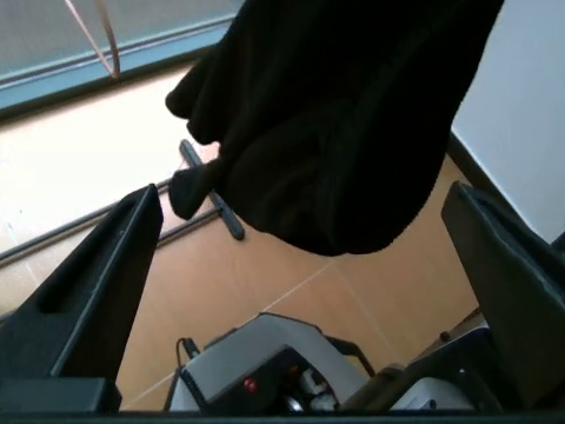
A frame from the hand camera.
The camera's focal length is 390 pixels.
the surface at (416,292) depth	1.4 meters
closer to viewer the surface at (175,125) vs the surface at (438,242)	the surface at (175,125)
distance from camera to the surface at (92,173)	1.2 meters
the surface at (378,325) z distance from camera	1.3 meters
the surface at (413,345) z distance from camera	1.3 meters
the surface at (214,399) depth	0.9 meters
